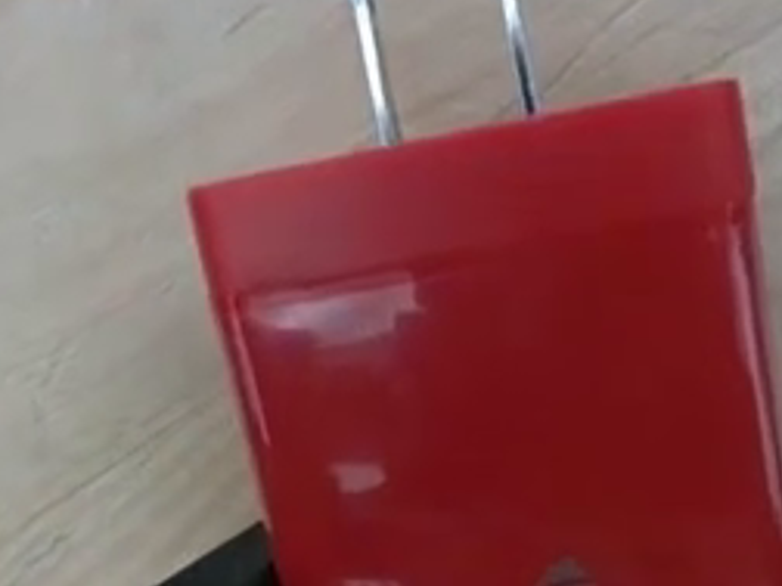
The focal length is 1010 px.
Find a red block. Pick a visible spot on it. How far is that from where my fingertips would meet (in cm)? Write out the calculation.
Where the fingertips would meet: pixel (554, 542), depth ≈ 11.0 cm
Red block: pixel (516, 448), depth ≈ 8.2 cm
Forward = object depth − fingertip depth = 8.2 − 11.0 = -2.8 cm
Right of the fingertips ≈ -0.6 cm
Down from the fingertips ≈ -1.2 cm
Distance = √(forward² + right² + down²) = √((-2.8)² + (-0.6)² + (-1.2)²) = 3.1 cm
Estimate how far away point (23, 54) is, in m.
0.107
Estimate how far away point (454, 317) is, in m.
0.080
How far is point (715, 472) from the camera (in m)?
0.082
